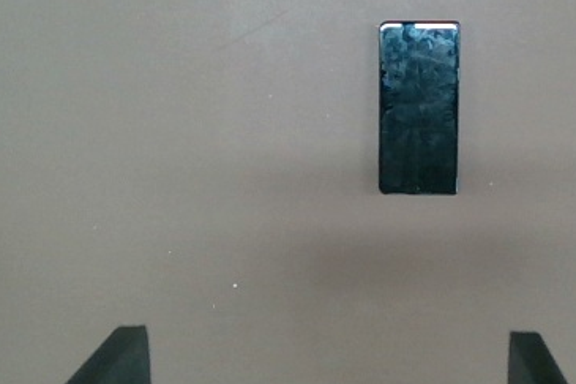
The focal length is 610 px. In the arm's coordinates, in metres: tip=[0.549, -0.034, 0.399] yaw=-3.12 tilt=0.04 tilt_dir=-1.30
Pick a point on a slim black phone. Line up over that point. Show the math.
Slim black phone: pixel (420, 108)
Spot straight below the gripper: (363, 152)
Error right in the picture ≈ 0.052 m
Error up in the picture ≈ 0.040 m
Picture right, in the arm's axes = (cos(yaw), sin(yaw)) = (cos(-3.12), sin(-3.12)) = (-1.000, -0.022)
Picture up, in the arm's axes = (-sin(yaw), cos(yaw)) = (0.022, -1.000)
Move = error right × picture right + error up × picture up = 0.052 × (-1.000, -0.022) + 0.040 × (0.022, -1.000) = (-0.051, -0.041) m
Target = tip + move = (0.549, -0.034) + (-0.051, -0.041) = (0.498, -0.075) m
Length of the move = √((-0.051)² + (-0.041)²) = 0.065 m
Already lined up (within 0.02 m)? 0.065 ≥ 0.02, so no
